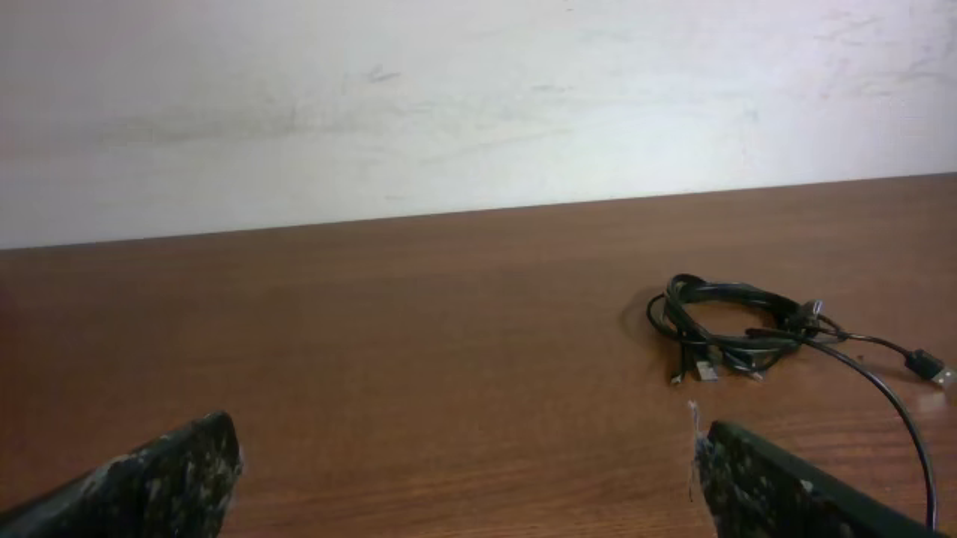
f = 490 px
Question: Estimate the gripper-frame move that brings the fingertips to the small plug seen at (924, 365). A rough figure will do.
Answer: right: 303 mm; down: 130 mm; forward: 195 mm

